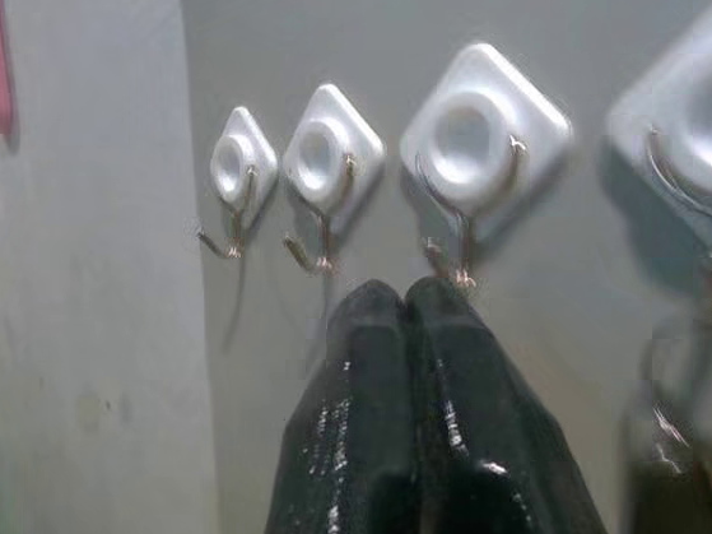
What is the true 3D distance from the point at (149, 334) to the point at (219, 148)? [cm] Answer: ~15.3 centimetres
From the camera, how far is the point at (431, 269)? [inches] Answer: It's about 5.6 inches away.
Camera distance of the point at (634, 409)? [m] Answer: 0.105 metres, roughly.
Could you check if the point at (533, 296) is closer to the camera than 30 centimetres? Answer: yes
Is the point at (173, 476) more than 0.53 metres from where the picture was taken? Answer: no
